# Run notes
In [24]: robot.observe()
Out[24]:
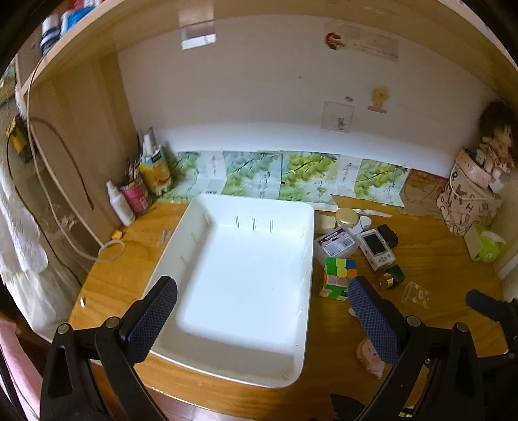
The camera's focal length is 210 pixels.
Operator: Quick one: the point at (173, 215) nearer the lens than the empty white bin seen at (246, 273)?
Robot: Nope
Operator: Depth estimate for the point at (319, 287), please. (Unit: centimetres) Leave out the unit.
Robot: 34.3
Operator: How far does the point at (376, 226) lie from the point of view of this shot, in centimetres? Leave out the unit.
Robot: 43.9
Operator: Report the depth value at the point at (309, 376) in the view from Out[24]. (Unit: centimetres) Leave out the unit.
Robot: 23.2
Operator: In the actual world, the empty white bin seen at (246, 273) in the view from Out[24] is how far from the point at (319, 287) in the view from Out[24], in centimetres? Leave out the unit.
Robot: 13.8
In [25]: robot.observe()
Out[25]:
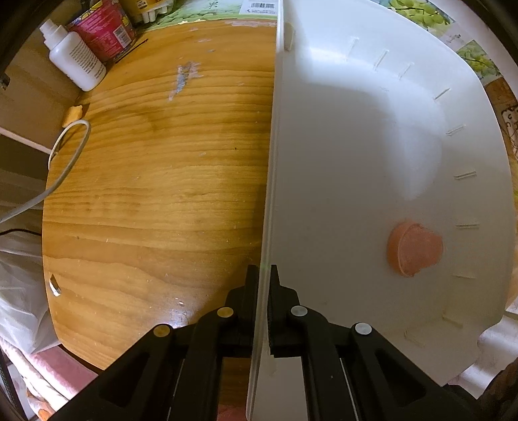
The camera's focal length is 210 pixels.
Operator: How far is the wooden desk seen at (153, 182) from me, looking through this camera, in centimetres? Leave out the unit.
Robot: 15.4
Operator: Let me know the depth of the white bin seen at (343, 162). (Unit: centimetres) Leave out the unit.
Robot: 15.3
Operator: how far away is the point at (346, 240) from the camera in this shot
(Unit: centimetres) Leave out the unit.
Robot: 14.7
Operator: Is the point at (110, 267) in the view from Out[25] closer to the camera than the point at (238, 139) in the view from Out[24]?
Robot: Yep
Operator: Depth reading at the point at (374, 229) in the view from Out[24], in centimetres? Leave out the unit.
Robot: 40.3
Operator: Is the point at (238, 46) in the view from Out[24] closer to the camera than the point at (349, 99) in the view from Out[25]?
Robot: Nope
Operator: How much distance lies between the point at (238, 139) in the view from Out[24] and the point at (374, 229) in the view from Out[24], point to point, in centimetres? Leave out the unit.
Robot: 39.1
